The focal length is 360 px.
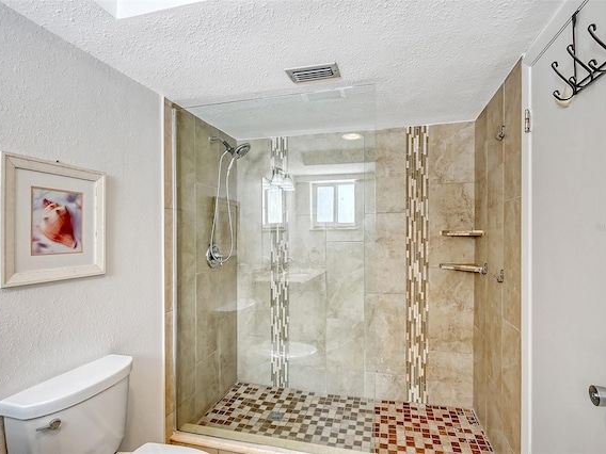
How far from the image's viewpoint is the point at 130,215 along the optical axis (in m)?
1.84

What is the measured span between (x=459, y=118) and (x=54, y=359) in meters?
2.74

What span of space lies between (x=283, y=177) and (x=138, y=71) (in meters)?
0.93

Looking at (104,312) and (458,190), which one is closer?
(104,312)

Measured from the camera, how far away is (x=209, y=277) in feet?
7.62

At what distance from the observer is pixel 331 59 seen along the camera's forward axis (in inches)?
67.2

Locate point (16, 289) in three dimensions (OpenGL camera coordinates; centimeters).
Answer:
(-103, -22, -128)

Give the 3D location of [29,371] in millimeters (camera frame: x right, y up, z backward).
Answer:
(-1015, -536, -1323)

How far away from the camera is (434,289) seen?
272cm

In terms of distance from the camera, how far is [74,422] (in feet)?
4.23

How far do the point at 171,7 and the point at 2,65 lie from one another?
0.61 meters

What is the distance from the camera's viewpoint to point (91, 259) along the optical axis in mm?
1587

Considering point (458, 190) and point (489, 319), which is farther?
point (458, 190)

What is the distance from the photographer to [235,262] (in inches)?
91.0

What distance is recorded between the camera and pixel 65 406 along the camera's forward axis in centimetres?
126

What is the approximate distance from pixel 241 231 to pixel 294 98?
86 cm

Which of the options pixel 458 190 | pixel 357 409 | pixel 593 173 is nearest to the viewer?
pixel 593 173

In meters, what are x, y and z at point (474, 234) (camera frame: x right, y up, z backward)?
(1.13, -0.05, -2.44)

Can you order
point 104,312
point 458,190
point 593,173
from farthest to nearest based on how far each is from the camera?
point 458,190, point 104,312, point 593,173

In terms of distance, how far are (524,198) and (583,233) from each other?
1.69ft

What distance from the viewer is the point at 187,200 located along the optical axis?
2.23 metres

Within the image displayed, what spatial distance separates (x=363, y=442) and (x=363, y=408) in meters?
0.18

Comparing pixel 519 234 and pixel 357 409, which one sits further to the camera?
pixel 357 409
